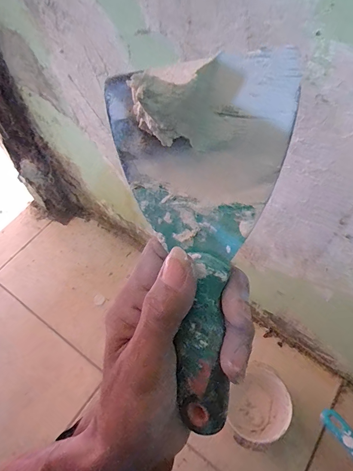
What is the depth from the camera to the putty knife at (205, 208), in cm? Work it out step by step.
Opposite edges: (144, 70), (218, 433)
True span across the line of sight ≈ 18.8 cm
Span in the image = √((218 - 144)² + (433 - 70)²) = 370 px
Focal length ≈ 310 px
Depth = focal length × true span / span in the image = 310 × 18.8 / 370 = 15.8 cm
